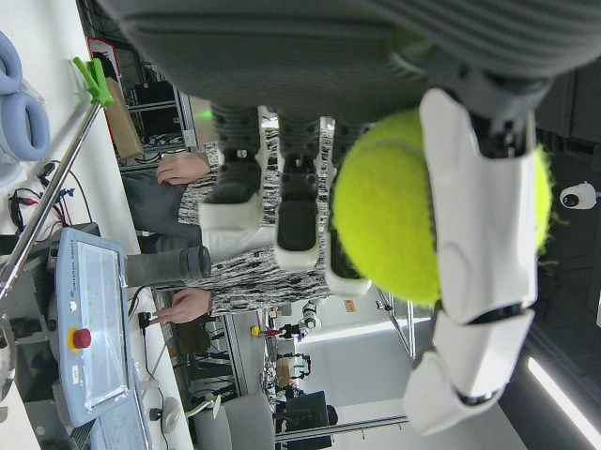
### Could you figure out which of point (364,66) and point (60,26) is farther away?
Point (60,26).

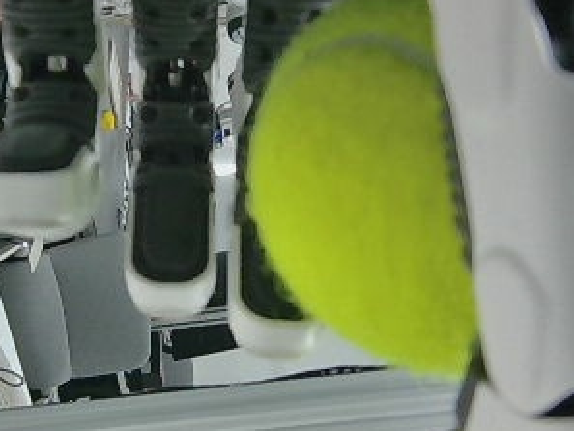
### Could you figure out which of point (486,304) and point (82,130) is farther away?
Point (82,130).

